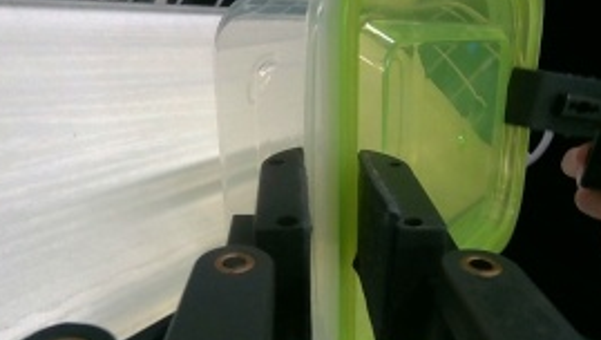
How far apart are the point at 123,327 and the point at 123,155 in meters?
0.126

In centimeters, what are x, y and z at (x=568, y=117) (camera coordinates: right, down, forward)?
(10.9, -2.1, 19.9)

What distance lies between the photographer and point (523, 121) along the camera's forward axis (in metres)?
0.199

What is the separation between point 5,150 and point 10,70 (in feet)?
0.173

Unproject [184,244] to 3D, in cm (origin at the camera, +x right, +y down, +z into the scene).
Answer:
(-9.3, 6.0, 38.5)

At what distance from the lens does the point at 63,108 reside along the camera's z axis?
33.9cm

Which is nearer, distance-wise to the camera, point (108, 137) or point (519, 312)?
point (519, 312)

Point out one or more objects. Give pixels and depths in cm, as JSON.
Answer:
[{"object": "container", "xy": [416, 104], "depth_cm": 19.7}]

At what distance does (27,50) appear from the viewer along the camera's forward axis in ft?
1.060

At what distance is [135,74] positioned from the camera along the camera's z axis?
368mm

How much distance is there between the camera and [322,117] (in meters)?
0.105

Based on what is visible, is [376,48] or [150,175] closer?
[376,48]

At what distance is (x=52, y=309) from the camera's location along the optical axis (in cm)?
30.2

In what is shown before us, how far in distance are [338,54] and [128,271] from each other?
0.968 ft

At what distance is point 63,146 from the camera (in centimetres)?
33.8

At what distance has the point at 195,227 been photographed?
394 mm

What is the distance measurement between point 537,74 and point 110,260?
0.959 feet

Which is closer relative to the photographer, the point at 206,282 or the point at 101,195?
the point at 206,282
